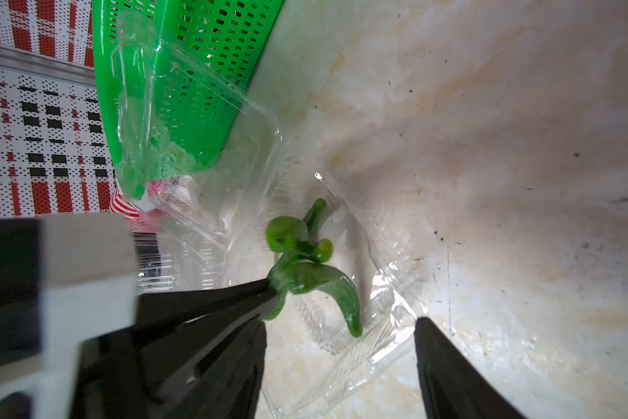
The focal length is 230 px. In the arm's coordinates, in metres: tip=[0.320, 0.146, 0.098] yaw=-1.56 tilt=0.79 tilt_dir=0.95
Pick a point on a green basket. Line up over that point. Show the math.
Green basket: pixel (219, 32)
Spot straight below the gripper: (418, 280)
Error right in the picture: about -0.152 m
Error up in the picture: about 0.187 m
Picture right, in the arm's axes = (cos(yaw), sin(yaw)) = (cos(-1.56), sin(-1.56)) = (0.011, -1.000)
Picture up, in the arm's axes = (-sin(yaw), cos(yaw)) = (1.000, 0.011)
Move = error right * picture right + error up * picture up = -0.152 * (0.011, -1.000) + 0.187 * (1.000, 0.011) = (0.185, 0.154) m
New position = tip + move = (0.320, 0.146) + (0.185, 0.154) = (0.505, 0.300) m
Distance to move = sqrt(0.185^2 + 0.154^2) = 0.241 m
Lined up before moving (within 0.02 m)? 0.241 >= 0.02, so no
